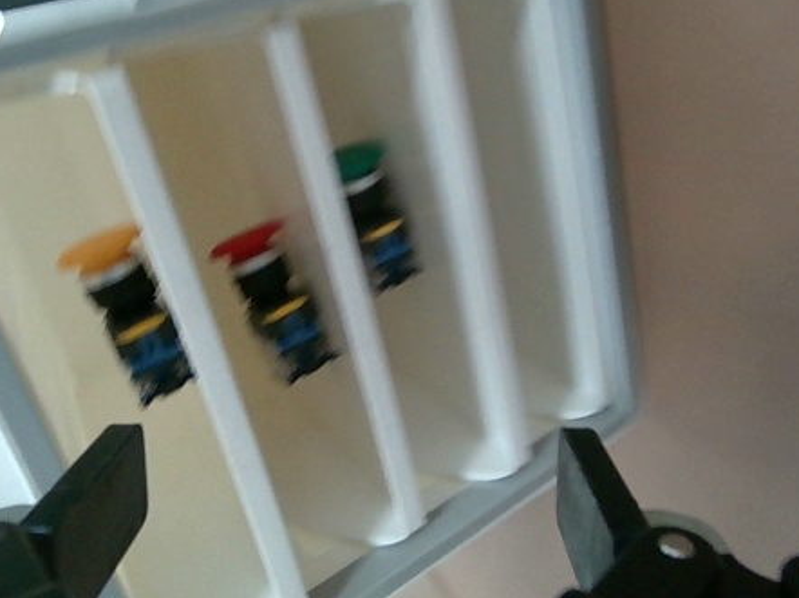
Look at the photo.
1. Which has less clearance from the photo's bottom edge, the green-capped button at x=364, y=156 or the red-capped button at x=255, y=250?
the red-capped button
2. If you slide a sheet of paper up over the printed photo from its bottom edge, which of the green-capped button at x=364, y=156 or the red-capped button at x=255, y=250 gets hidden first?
the red-capped button
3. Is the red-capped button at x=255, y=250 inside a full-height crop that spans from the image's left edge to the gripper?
yes
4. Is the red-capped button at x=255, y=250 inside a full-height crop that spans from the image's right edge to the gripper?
no
